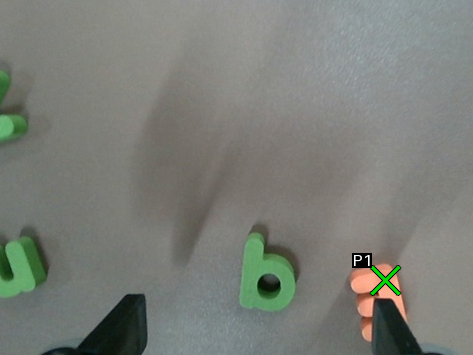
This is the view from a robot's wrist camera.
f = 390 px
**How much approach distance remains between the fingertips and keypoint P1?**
0.7 cm

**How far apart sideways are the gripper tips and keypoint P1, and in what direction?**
right 5.5 cm

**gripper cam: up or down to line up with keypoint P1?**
up

